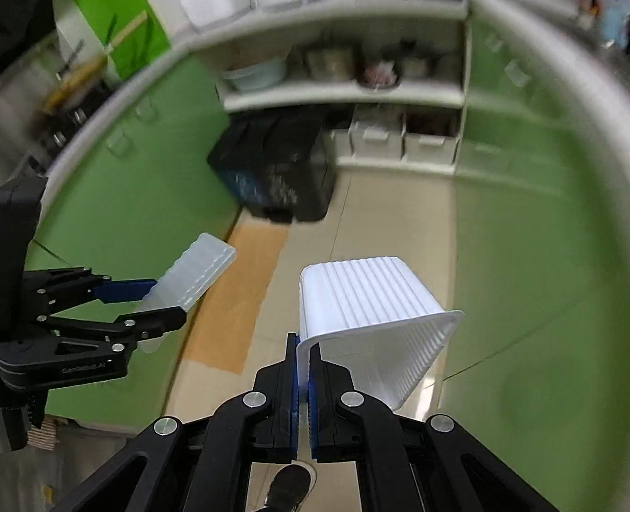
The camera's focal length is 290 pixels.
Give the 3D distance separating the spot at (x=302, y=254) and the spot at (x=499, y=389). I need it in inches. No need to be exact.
35 in

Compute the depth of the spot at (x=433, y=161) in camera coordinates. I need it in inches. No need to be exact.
42 in

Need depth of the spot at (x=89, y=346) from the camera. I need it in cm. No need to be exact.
11 cm

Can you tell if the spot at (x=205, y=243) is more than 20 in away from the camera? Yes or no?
no

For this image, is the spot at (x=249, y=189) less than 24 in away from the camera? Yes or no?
no

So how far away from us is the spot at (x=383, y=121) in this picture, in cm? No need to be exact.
105 cm

